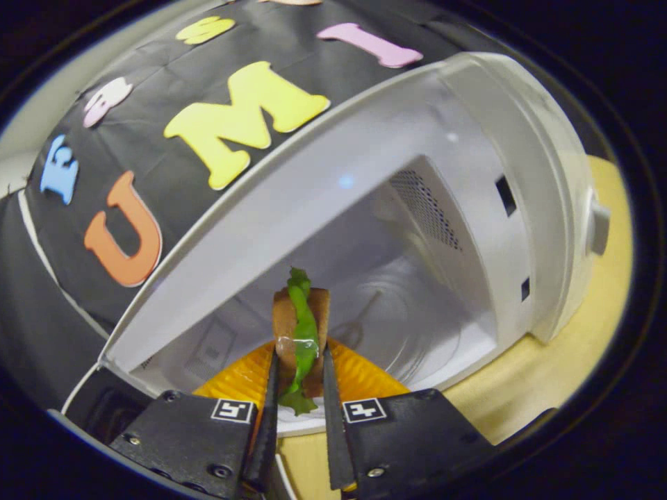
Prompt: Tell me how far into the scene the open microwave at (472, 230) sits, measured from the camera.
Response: approximately 9.7 centimetres

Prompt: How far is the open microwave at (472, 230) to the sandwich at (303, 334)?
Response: approximately 10.8 centimetres

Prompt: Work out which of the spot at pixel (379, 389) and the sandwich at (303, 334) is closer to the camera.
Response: the spot at pixel (379, 389)

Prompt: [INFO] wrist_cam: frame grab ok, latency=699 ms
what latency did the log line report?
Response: 699 ms

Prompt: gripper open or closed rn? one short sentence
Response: It's closed on the item it's holding.

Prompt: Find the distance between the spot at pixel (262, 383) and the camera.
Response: approximately 8.3 centimetres

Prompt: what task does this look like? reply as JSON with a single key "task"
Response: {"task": "moving a held food item into or out of an open microwave"}

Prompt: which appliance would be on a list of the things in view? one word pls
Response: Microwave

